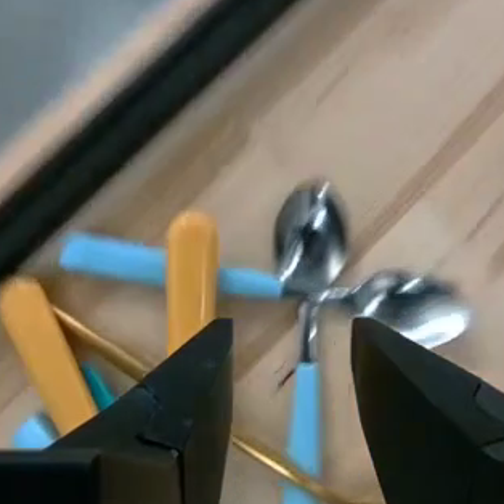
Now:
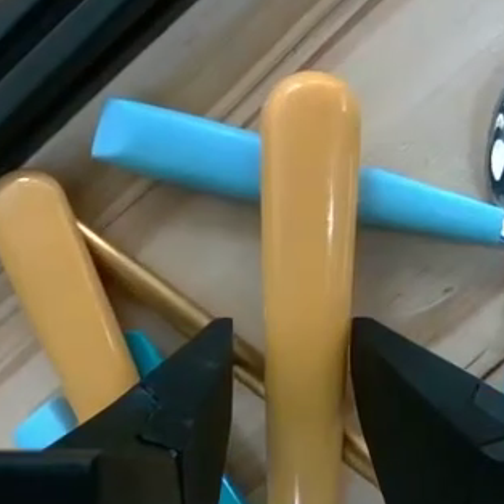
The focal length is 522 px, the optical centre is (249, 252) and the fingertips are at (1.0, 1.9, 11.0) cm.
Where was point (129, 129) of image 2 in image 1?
[82, 250]
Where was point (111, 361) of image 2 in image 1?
[77, 389]
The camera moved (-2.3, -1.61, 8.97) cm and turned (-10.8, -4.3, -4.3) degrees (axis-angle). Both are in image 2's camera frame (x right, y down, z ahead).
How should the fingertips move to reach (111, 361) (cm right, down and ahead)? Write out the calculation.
Match in image 1: (77, 389)
Lens distortion: small
Corrected for the turn = (77, 389) rotated by (10.8, 4.3, 4.3) degrees = (118, 275)
Parallax in y = 275 − 361 = -86 px
Pixels from centre = 275 − 252 = 23 px
Depth = (focal length × move down − pixels from centre × move ahead) / parallax = (522 × (-1.61) − 23 × 8.97) / (-86) = (-840.42 − 206.31) / (-86) = -1046.73 / (-86) = 12.2 cm
Right of the camera = (x − centre x) × depth / focal length = (111 − 249) × 12.2 / 522 = -3.2 cm
Down from the camera = (y − centre y) × depth / focal length = (361 − 252) × 12.2 / 522 = 2.5 cm
Offset = (right, down, depth) − fingertips = (-3.2, 2.5, 12.2) − (1.0, 1.9, 11.0) = (-4.2, 0.6, 1.2) cm
Would the fingertips close on that exact spot? maybe
